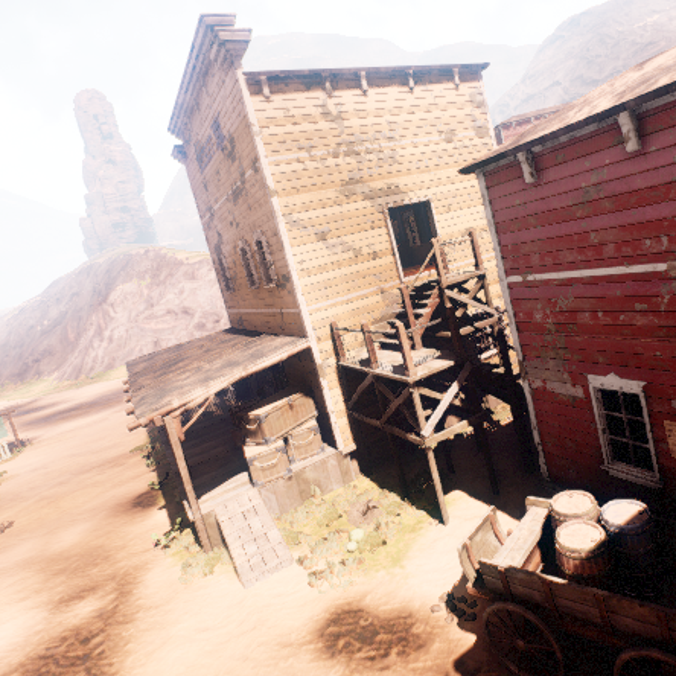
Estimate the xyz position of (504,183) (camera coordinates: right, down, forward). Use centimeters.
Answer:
(286, -266, 787)

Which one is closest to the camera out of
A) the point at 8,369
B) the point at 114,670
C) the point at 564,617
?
the point at 564,617

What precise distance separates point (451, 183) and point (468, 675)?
41.1 ft

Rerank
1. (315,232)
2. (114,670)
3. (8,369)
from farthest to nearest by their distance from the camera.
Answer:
(8,369), (315,232), (114,670)

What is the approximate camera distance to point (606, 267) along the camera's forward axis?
6587mm

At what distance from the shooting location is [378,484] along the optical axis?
526 inches

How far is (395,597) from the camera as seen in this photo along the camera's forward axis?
29.9 feet

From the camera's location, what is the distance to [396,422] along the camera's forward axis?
39.5 feet

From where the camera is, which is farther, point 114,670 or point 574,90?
point 574,90

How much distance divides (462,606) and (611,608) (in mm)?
3273

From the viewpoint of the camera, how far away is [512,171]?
25.0ft

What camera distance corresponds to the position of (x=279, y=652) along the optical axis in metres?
8.77

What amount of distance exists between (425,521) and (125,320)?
5342 cm

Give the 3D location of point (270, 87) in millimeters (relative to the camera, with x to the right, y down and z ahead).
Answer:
(-1729, -6550, 12513)

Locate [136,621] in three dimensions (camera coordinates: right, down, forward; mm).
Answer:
(-3986, 5676, 10925)

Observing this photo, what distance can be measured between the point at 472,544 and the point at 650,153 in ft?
20.2

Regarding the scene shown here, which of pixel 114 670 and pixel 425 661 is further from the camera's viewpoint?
pixel 114 670

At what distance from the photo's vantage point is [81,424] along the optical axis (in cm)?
3248

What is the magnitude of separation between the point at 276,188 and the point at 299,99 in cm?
254

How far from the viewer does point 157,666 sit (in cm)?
944

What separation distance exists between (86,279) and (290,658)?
240 feet

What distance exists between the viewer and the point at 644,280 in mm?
6134

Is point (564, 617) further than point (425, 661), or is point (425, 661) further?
point (425, 661)
